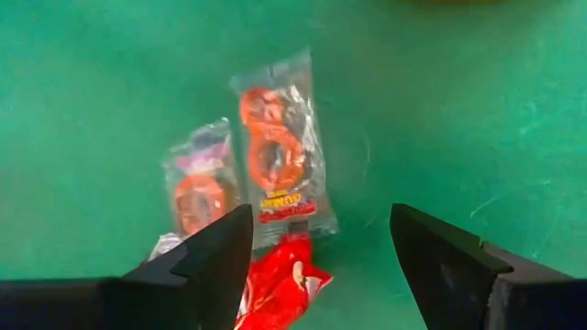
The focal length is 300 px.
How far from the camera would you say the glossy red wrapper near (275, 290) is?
The distance from the camera to the glossy red wrapper near (275, 290) comes out to 4.3 inches.
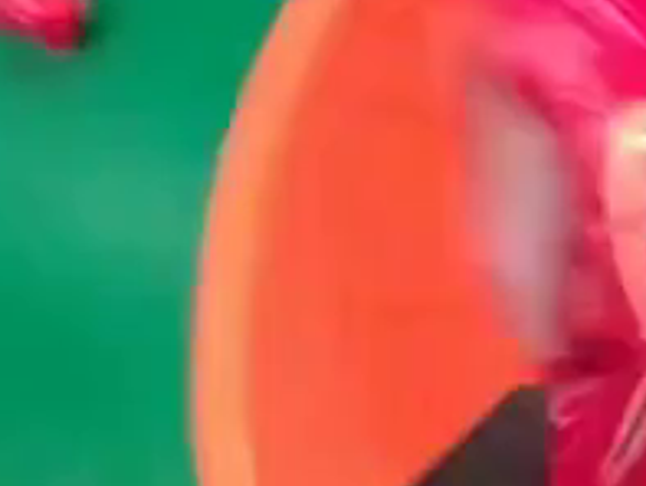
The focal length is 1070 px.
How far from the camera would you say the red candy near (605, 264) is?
The distance from the camera to the red candy near (605, 264) comes out to 4.4 inches.
